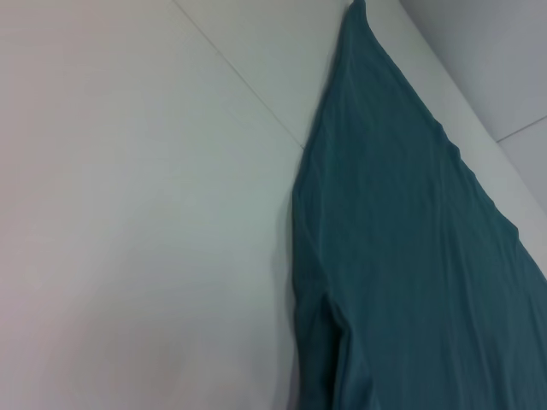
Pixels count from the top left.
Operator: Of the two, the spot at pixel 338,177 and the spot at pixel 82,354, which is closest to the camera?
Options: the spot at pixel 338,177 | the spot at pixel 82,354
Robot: the spot at pixel 82,354
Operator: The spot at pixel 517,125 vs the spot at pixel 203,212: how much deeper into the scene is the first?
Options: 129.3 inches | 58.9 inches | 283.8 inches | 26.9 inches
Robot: 26.9 inches
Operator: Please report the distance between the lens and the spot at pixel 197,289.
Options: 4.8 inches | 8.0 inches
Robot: 8.0 inches
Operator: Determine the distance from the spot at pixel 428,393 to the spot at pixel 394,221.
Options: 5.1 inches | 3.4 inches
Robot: 5.1 inches
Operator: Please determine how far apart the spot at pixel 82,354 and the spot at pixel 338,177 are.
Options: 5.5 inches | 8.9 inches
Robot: 8.9 inches
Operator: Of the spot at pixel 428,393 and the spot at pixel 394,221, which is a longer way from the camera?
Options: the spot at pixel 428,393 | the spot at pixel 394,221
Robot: the spot at pixel 394,221
